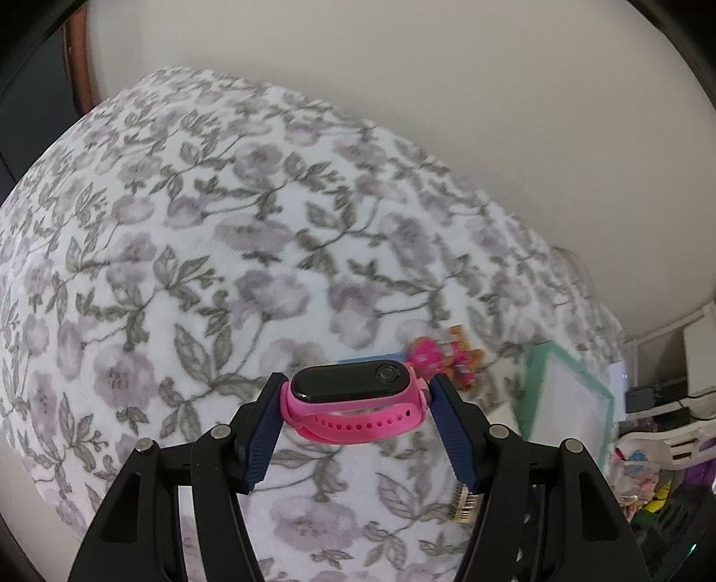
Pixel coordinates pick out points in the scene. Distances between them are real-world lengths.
The spot at (436, 87) and the spot at (383, 386) are 43 centimetres apart.
Of the spot at (466, 334) and the spot at (383, 386), the more remote from the camera is the spot at (466, 334).
In camera coordinates, the spot at (436, 87) has a depth of 30 centimetres.
